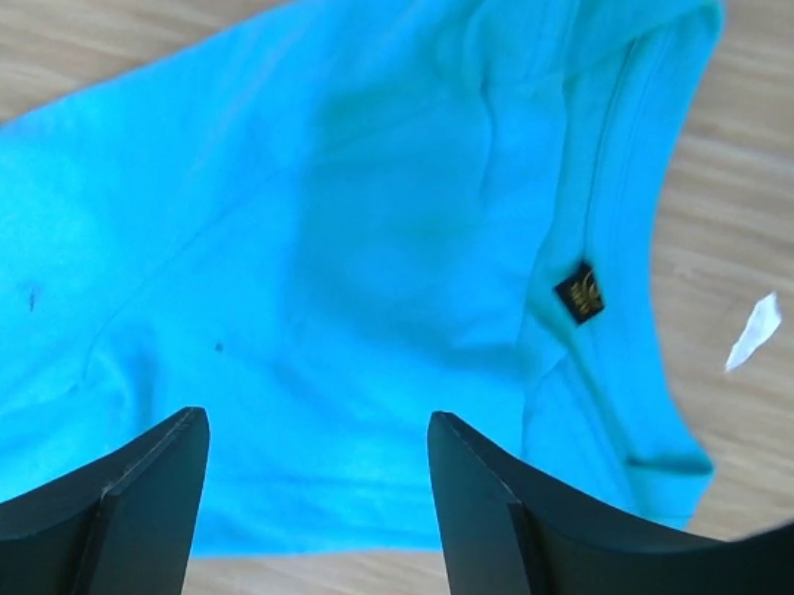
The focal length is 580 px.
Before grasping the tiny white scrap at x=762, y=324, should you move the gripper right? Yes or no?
Yes.
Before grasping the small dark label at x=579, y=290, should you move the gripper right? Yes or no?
Yes.
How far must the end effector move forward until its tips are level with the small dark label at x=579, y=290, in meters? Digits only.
0.068
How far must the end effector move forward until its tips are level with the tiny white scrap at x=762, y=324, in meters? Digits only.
0.055
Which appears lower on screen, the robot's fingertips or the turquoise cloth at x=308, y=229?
The robot's fingertips.
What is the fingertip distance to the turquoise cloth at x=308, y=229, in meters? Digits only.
0.091
